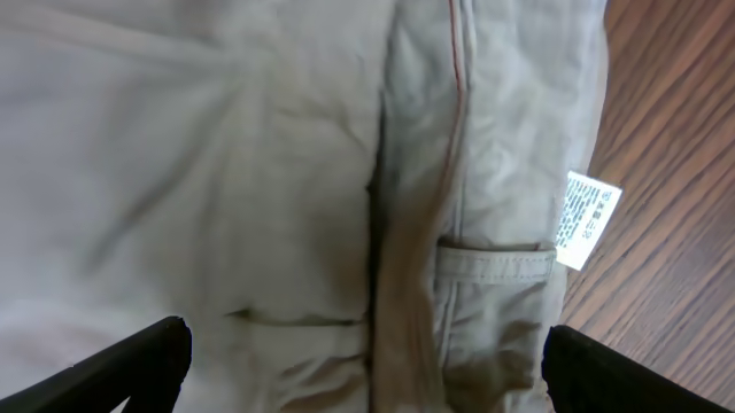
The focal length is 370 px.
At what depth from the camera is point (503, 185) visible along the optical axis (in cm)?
15.7

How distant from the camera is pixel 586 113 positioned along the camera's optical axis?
0.527 ft

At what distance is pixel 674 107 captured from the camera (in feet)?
0.53

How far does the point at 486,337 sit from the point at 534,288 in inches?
1.17

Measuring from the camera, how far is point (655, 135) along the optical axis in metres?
0.17

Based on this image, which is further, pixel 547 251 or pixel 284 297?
pixel 284 297

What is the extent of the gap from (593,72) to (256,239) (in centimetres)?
16.9

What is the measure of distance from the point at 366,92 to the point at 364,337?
117 millimetres

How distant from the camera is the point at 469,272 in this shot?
155mm

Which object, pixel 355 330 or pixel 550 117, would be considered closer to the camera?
pixel 550 117

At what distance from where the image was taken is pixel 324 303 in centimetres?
18.3

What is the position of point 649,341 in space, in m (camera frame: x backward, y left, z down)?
(-0.178, -0.135, 0.065)

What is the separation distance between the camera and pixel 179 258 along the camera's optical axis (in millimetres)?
187

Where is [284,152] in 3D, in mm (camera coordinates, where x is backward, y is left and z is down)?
(-178, 40, -27)

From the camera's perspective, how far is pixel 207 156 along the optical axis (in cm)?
18.0

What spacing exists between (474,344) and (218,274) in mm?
127
